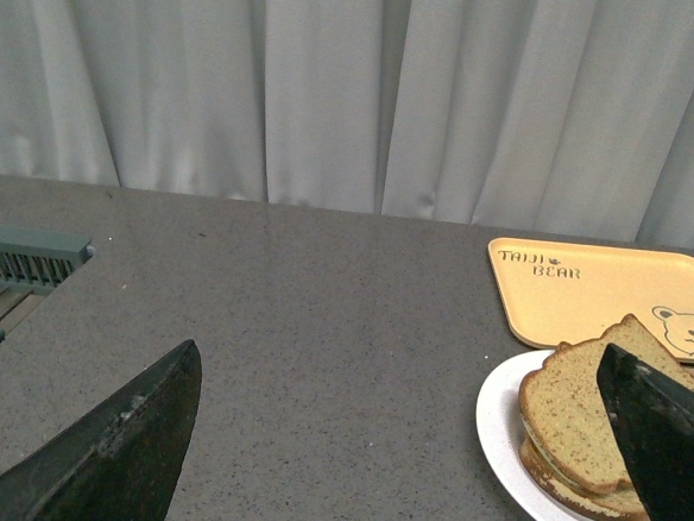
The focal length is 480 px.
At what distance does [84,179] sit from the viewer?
0.800 metres

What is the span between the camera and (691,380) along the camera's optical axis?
0.373 metres

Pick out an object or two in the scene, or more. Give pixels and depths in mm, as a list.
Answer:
- grey-green slotted fixture (27,257): 650 mm

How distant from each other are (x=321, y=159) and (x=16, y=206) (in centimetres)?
47.7

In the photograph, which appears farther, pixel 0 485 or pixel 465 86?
pixel 465 86

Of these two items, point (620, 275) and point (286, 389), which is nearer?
point (286, 389)

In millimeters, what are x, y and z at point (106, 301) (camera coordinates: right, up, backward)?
(-277, -47, -546)

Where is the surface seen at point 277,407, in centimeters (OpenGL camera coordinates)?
(-6.2, -13.2, -42.4)

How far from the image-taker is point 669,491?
7.8cm

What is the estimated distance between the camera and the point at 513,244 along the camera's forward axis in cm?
68.1

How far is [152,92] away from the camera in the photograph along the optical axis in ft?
2.351

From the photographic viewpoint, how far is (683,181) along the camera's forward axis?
2.230 feet

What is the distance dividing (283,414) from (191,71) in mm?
496

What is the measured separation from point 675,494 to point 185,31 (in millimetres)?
711

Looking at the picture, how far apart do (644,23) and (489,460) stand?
1.800ft

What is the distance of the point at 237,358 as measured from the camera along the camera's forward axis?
47.5 centimetres

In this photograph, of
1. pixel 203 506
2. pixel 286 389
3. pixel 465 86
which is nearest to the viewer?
pixel 203 506

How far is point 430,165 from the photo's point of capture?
0.695 m
